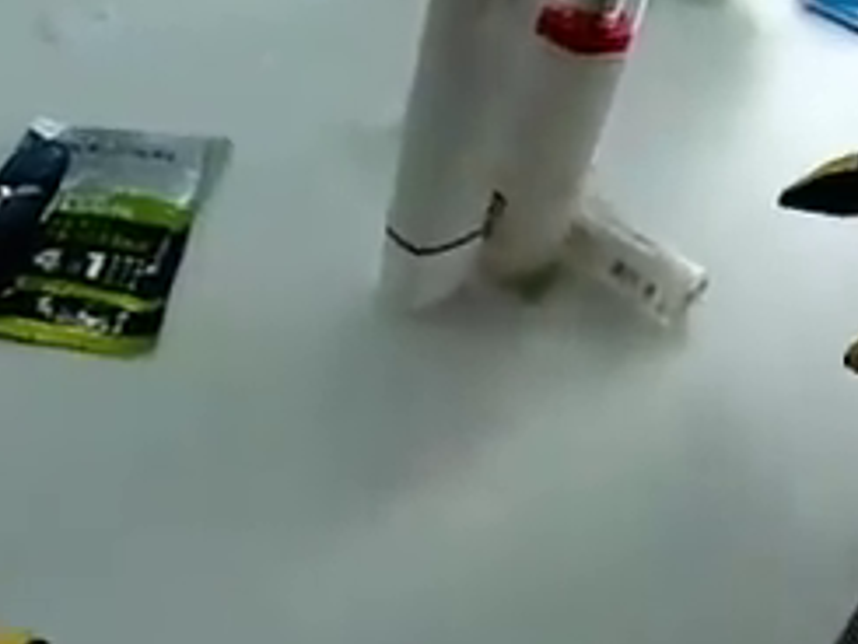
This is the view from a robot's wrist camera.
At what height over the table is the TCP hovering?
~9.5 cm

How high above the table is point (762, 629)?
~0.0 cm

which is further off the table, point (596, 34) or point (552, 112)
point (596, 34)

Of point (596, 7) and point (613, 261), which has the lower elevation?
point (613, 261)

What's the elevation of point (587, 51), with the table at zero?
~12.0 cm

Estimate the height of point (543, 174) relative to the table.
~6.2 cm

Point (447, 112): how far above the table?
~9.5 cm

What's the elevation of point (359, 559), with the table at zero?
~0.0 cm

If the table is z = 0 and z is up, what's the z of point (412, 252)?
~3.1 cm

